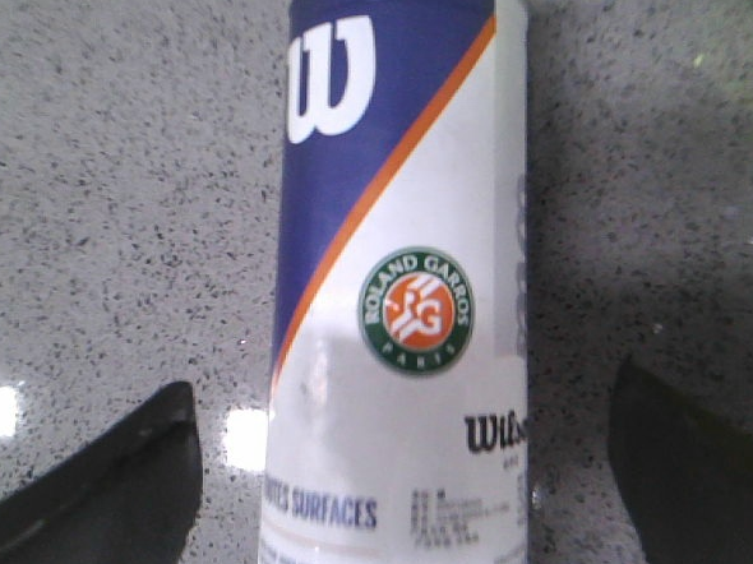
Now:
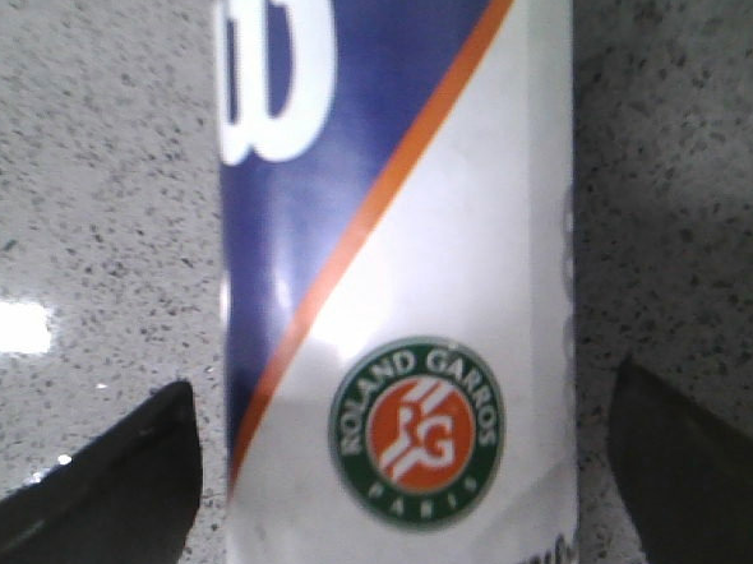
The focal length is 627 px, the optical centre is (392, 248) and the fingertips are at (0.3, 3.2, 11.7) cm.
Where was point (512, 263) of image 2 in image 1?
[482, 209]
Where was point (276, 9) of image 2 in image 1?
[338, 42]
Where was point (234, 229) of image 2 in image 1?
[293, 185]
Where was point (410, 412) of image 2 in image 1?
[412, 296]
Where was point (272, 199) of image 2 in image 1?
[325, 160]
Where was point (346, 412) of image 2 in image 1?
[370, 295]
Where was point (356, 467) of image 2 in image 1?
[375, 332]
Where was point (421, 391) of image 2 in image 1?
[420, 282]
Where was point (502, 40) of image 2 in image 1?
[479, 68]
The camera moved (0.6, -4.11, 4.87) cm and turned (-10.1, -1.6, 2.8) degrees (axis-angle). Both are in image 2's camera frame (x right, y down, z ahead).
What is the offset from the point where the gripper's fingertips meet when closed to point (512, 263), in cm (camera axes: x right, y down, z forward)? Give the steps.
In image 1: (482, 209)
Lens distortion: small
With the camera's turn undone = (482, 209) rotated by (10.1, 1.6, -2.8) degrees = (498, 90)
Disparity in y = 90 - 263 = -173 px
Pixels from centre = 90 - 248 = -158 px
Depth = (focal length × move down - pixels from centre × move ahead) / disparity = (627 × (-4.11) - (-158) × 4.87) / (-173) = (-2576.97 - (-769.46)) / (-173) = -1807.51 / (-173) = 10.4 cm
Right of the camera = (x - centre x) × depth / focal length = (512 - 392) × 10.4 / 627 = 2.0 cm
Down from the camera = (y - centre y) × depth / focal length = (263 - 248) × 10.4 / 627 = 0.2 cm
Offset = (right, down, depth) - fingertips = (2.0, 0.2, 10.4) - (0.3, 3.2, 11.7) = (1.7, -3.0, -1.3) cm
If I closed now, would that point be between the fingertips? no
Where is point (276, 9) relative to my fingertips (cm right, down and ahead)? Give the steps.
In image 1: (338, 42)
Lens distortion: small
With the camera's turn undone = (338, 42) rotated by (10.1, 1.6, -2.8) degrees = (339, -86)
Disparity in y = -86 - 9 = -95 px
Pixels from centre = -86 - 248 = -334 px
Depth = (focal length × move down - pixels from centre × move ahead) / disparity = (627 × (-4.11) - (-334) × 4.87) / (-95) = (-2576.97 - (-1626.58)) / (-95) = -950.39 / (-95) = 10.0 cm
Right of the camera = (x - centre x) × depth / focal length = (276 - 392) × 10.0 / 627 = -1.9 cm
Down from the camera = (y - centre y) × depth / focal length = (9 - 248) × 10.0 / 627 = -3.8 cm
Offset = (right, down, depth) - fingertips = (-1.9, -3.8, 10.0) - (0.3, 3.2, 11.7) = (-2.2, -7.0, -1.7) cm
If I closed now, would that point be between the fingertips? no
